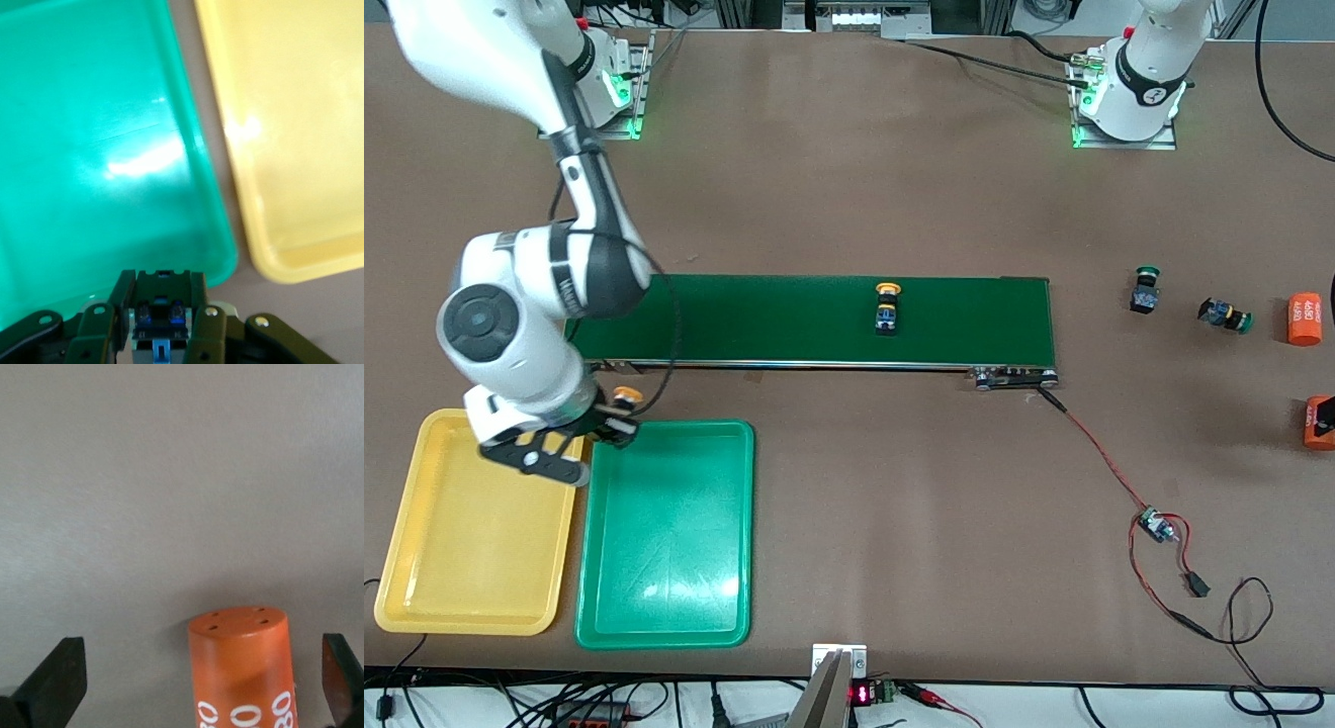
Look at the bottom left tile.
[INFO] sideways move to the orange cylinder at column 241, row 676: right by 1.4 cm
